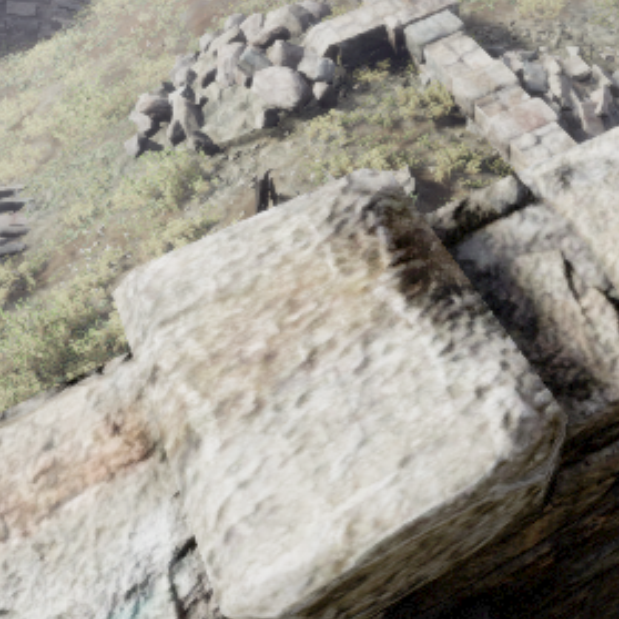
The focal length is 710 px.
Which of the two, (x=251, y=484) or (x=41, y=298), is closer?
(x=251, y=484)

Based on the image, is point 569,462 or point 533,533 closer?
point 569,462

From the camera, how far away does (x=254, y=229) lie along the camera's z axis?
153 cm

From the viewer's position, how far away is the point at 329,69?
11879 mm

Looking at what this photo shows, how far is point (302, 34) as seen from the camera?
43.0ft

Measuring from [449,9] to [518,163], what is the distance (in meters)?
3.72

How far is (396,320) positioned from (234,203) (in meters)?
10.2

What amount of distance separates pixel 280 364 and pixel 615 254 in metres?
0.80

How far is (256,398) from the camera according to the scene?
130cm

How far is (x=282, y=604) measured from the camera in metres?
1.14

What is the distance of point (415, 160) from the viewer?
10.6 m

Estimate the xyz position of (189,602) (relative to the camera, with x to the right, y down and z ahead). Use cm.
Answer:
(-20, 51, 134)

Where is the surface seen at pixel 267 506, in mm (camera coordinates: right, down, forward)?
(-59, 314, 1190)

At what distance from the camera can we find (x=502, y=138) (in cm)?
1000

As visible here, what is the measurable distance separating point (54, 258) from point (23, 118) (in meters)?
5.51

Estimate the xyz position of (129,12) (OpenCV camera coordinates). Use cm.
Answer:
(-443, -756, 1820)

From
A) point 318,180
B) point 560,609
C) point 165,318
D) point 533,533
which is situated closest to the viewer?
point 165,318

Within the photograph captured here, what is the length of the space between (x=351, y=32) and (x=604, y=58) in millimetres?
4608

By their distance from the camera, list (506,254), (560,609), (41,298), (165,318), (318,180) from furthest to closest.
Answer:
(41,298), (318,180), (560,609), (506,254), (165,318)

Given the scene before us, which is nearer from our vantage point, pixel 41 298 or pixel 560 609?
pixel 560 609

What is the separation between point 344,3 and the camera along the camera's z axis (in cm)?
1414

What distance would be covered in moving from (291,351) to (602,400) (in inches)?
24.3

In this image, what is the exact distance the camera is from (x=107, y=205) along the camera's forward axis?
41.7 ft
